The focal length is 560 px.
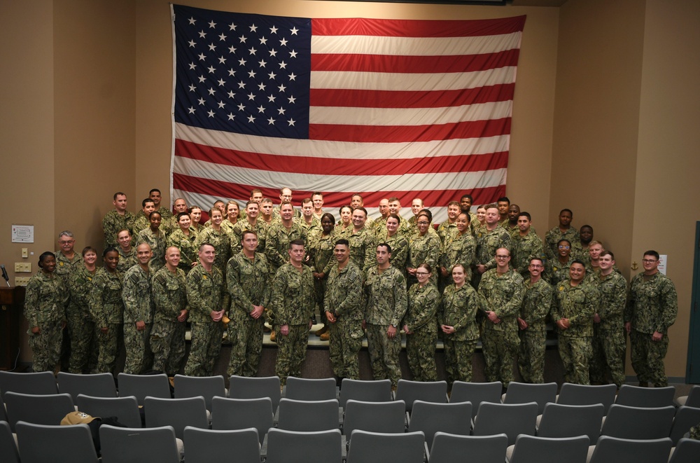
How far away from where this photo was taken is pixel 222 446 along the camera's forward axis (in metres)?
3.36

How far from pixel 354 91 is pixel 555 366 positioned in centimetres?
545

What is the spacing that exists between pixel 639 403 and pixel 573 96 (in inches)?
230

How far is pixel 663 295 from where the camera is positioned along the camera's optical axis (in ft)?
21.9

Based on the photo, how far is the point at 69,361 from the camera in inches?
268

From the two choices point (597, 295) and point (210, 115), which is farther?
point (210, 115)

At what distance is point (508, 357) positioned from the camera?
21.0ft

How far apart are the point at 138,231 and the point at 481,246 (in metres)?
4.91

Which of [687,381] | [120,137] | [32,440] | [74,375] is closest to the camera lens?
[32,440]

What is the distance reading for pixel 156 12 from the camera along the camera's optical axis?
9.59 metres

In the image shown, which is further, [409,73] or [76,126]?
[409,73]

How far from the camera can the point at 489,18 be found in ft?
31.9

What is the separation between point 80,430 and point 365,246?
435 cm

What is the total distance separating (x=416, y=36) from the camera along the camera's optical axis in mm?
9547

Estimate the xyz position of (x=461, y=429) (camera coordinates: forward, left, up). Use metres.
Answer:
(4.08, -0.82, -1.46)

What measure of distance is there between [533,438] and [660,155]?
542 cm

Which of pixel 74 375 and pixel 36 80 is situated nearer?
pixel 74 375

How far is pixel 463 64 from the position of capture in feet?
31.3

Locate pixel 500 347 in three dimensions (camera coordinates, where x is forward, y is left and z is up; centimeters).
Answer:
(641, -173, -134)

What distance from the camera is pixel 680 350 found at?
293 inches

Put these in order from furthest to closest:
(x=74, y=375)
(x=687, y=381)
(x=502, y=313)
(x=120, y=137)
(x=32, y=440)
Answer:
1. (x=120, y=137)
2. (x=687, y=381)
3. (x=502, y=313)
4. (x=74, y=375)
5. (x=32, y=440)

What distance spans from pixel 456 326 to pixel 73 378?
3869mm

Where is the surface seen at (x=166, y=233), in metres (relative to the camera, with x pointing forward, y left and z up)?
(8.19, 2.70, -0.03)
